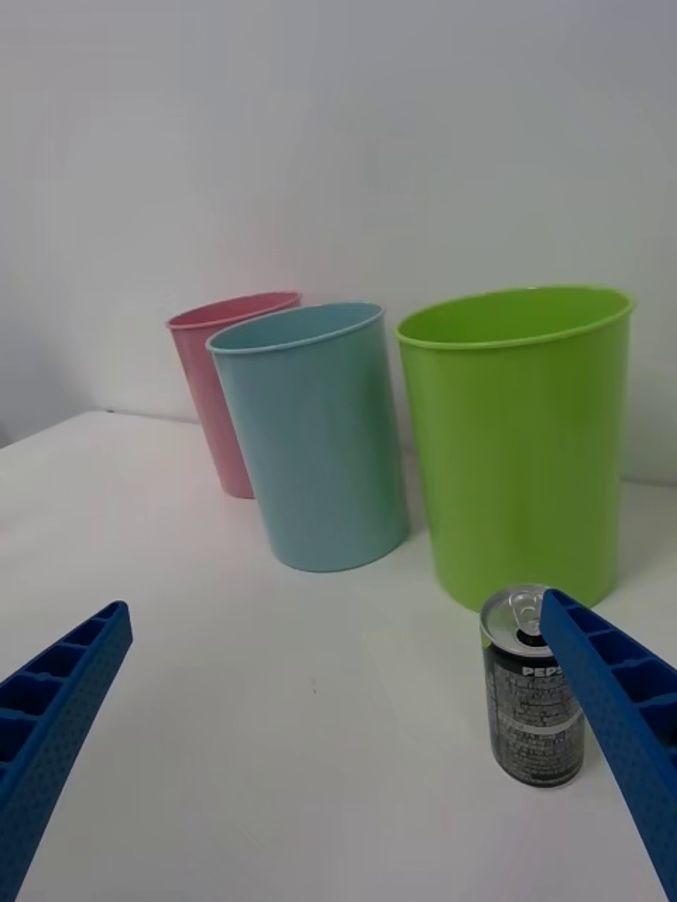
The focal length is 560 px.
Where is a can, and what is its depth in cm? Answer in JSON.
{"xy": [532, 705], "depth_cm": 27.7}
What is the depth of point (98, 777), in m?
0.363
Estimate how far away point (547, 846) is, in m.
0.278
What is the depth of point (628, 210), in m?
0.471
